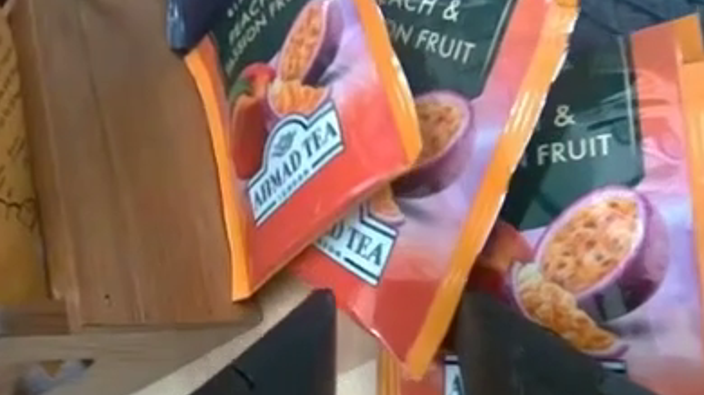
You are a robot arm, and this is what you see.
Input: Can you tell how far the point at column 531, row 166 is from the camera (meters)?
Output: Approx. 0.102 meters.
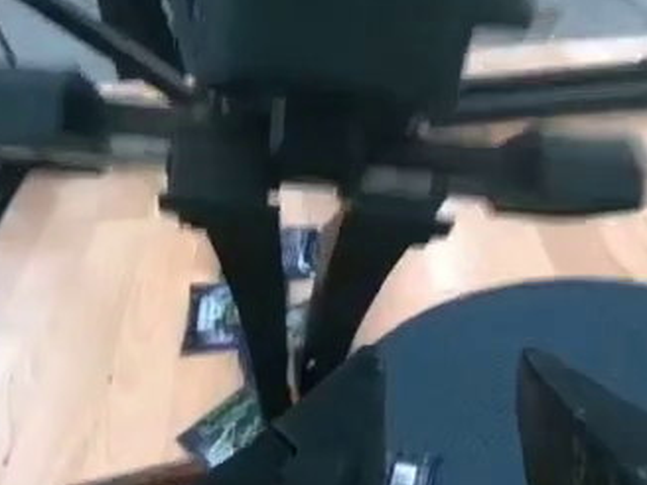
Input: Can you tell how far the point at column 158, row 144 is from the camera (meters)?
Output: Approx. 0.180 meters.
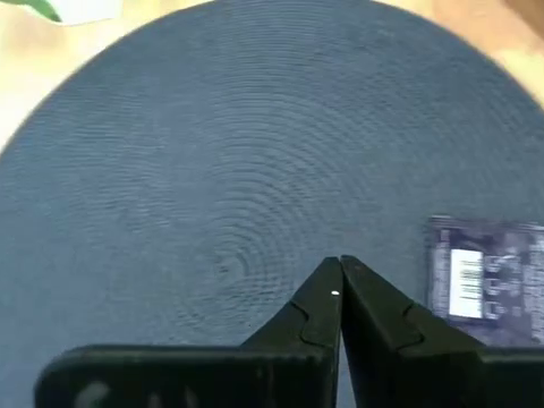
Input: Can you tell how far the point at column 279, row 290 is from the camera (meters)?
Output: Approx. 0.191 meters.
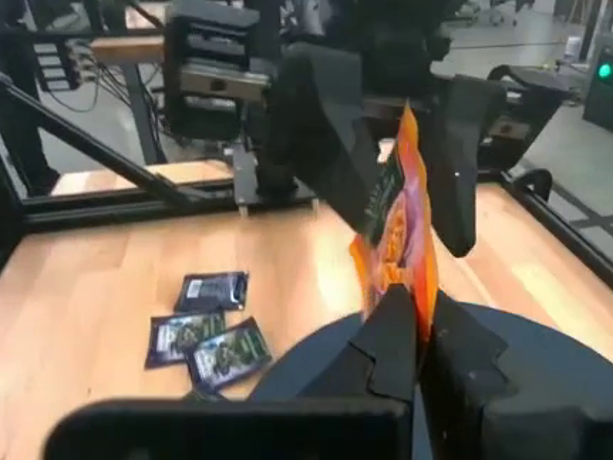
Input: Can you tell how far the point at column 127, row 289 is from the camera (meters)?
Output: Approx. 0.569 meters.
